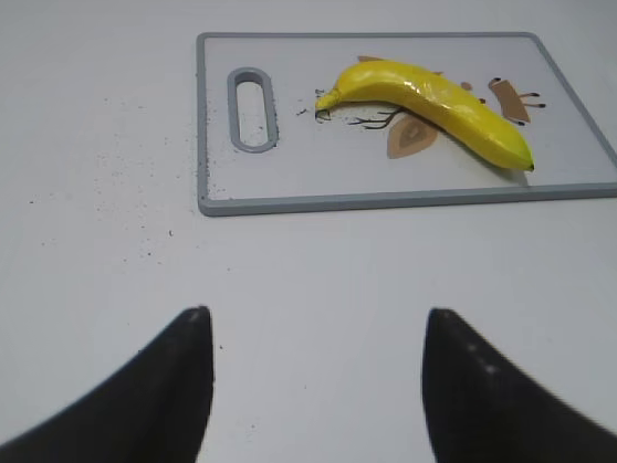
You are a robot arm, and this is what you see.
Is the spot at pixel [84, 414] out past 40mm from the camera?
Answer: Yes
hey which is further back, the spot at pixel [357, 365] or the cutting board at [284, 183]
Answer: The cutting board at [284, 183]
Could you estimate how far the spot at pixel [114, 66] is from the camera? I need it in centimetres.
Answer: 51.9cm
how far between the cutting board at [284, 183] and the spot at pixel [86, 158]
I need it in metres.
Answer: 0.165m
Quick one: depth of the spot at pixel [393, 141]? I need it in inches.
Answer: 18.5in
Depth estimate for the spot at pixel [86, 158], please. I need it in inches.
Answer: 17.6in
